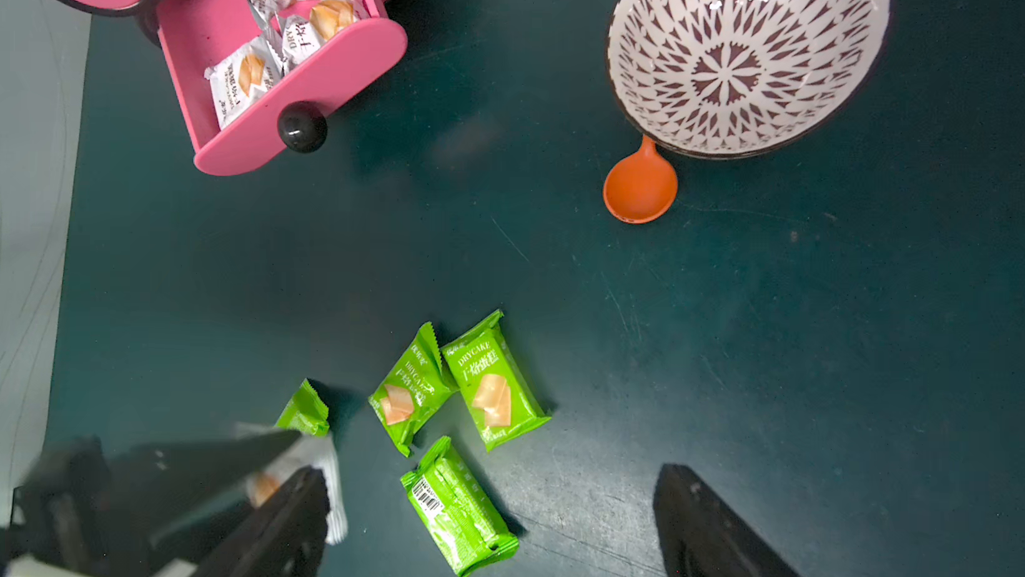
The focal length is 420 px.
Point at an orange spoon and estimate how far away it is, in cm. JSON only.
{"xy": [639, 191], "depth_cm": 26.0}
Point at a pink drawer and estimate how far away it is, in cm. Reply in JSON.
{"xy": [317, 80], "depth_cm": 26.4}
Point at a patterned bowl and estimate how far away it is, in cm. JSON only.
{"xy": [747, 21], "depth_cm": 22.7}
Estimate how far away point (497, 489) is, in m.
0.285
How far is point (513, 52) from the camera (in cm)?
31.2
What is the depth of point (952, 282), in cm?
20.4
